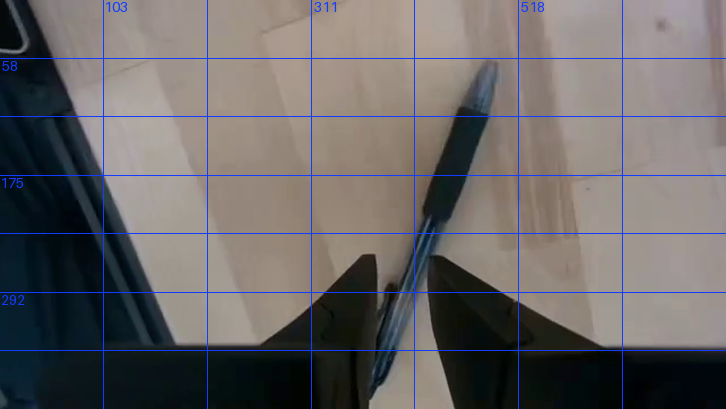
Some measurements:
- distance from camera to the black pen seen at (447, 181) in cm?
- 14 cm, roughly.
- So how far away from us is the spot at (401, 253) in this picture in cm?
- Approximately 15 cm.
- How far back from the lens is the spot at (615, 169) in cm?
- The camera is 13 cm from the spot at (615, 169).
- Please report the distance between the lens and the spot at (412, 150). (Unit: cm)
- 14 cm.
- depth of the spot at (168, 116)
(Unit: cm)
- Maybe 15 cm.
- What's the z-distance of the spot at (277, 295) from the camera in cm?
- 17 cm or so.
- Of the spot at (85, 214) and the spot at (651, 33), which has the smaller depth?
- It looks like the spot at (651, 33) is nearer.
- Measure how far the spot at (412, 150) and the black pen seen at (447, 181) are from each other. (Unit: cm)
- roughly 2 cm
